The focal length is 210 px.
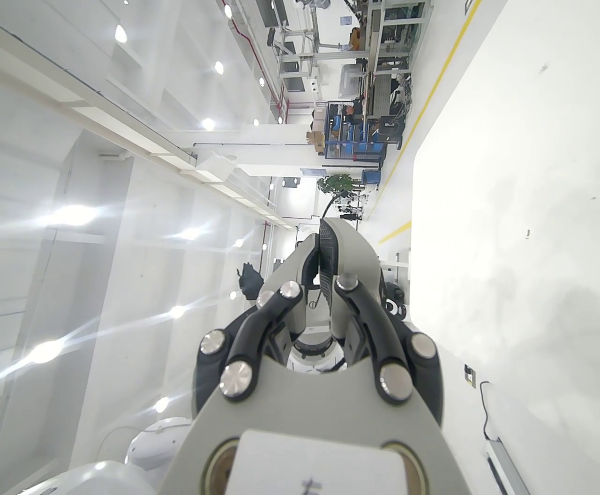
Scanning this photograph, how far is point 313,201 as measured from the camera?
804.7cm

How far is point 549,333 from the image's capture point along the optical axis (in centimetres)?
22.5

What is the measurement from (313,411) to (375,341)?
0.027m

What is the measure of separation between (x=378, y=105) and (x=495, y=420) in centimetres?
413.9

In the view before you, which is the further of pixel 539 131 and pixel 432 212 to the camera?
pixel 432 212

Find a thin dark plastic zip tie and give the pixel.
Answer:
[329, 206]

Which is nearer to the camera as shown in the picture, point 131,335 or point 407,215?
point 407,215

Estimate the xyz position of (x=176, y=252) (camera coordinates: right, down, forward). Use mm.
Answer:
(-3609, 537, 5318)

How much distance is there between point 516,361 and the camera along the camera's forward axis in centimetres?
26.3

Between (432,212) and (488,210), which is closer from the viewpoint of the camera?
(488,210)

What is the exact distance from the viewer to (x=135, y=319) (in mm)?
4488

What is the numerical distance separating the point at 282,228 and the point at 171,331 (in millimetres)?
4905

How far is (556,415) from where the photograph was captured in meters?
0.208

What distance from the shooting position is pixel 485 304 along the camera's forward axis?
32.7cm

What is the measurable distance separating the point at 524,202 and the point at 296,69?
5.055 metres

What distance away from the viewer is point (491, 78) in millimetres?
357

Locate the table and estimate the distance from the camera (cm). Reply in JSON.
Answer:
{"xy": [491, 188], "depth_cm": 33.5}

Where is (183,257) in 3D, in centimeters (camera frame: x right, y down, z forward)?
(-354.8, 67.4, 546.3)

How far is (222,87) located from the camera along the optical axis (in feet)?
19.734
